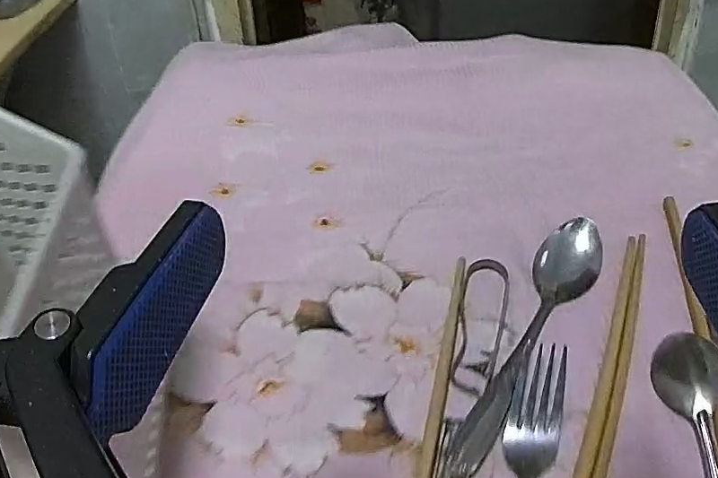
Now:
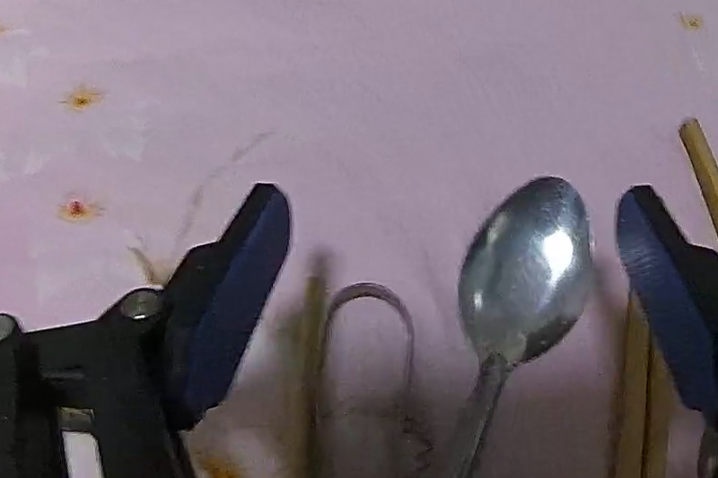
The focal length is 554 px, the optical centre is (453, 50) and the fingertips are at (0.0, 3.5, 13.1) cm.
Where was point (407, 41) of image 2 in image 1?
[511, 150]
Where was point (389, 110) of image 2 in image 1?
[501, 185]
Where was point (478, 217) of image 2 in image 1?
[544, 235]
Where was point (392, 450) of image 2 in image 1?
[495, 336]
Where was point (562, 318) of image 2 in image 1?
[585, 277]
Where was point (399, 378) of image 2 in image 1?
[501, 305]
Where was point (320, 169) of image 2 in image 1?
[465, 212]
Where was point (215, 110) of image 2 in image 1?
[405, 179]
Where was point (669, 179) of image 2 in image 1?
[655, 228]
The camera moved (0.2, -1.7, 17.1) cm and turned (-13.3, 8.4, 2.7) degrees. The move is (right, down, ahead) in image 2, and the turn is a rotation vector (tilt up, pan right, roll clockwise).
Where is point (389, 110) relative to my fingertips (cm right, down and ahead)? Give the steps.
Same point in image 1: (501, 185)
Lens distortion: too large to triangulate
Estimated depth ≈ 19.3 cm
Right of the camera = (x - centre x) · depth / focal length = (389 - 453) · 19.3 / 554 = -2.2 cm
Down from the camera = (y - centre y) · depth / focal length = (110 - 50) · 19.3 / 554 = 2.1 cm
Offset = (right, down, depth) - fingertips = (-2.2, 2.1, 19.3) - (0.0, 3.5, 13.1) = (-2.2, -1.4, 6.2) cm
Would the fingertips close on that exact spot? no
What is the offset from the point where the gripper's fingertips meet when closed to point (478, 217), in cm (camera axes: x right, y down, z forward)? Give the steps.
Same point in image 1: (544, 235)
Lens distortion: too large to triangulate
Estimated depth ≈ 16.5 cm
Right of the camera ≈ 0.8 cm
Down from the camera ≈ 5.2 cm
Offset = (right, down, depth) - fingertips = (0.8, 5.2, 16.5) - (0.0, 3.5, 13.1) = (0.8, 1.7, 3.4) cm
Would the fingertips close on that exact spot? no
